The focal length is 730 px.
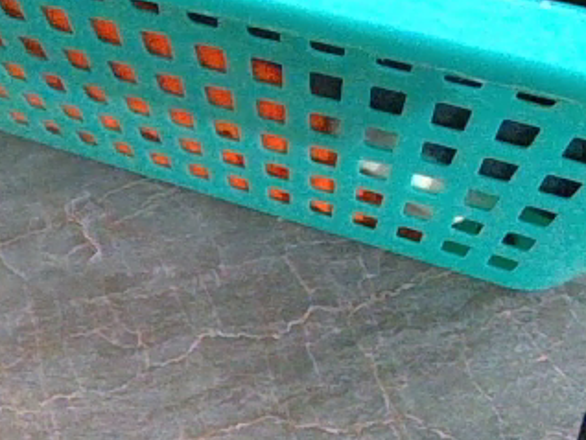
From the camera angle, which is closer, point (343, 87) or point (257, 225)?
point (343, 87)

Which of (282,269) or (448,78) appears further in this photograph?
(282,269)

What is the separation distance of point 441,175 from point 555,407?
7.1 cm

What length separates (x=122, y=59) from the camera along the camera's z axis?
13.2 centimetres

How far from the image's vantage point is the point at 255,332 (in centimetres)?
17.9

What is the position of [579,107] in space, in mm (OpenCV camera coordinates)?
(38, -15, 102)

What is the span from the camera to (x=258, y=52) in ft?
0.37

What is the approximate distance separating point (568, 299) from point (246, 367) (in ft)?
0.27

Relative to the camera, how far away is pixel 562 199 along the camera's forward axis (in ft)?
0.42

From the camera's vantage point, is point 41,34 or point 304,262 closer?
point 41,34

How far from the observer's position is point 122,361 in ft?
0.56

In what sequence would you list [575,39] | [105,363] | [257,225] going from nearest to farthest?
1. [575,39]
2. [105,363]
3. [257,225]

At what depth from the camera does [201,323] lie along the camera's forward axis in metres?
0.18

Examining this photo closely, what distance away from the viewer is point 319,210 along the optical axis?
0.18 m

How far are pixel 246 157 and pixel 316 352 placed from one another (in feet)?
0.17

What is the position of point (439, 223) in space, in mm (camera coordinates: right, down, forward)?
(31, 1, 158)

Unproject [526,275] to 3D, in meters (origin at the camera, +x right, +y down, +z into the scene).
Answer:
(0.052, 0.012, 0.172)

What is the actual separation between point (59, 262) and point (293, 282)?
6.1 centimetres

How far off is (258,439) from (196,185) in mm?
66

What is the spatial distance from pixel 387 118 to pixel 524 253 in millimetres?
55

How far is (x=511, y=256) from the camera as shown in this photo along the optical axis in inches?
6.42

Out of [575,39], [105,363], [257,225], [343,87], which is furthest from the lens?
[257,225]

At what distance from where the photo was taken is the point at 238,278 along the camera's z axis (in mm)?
187
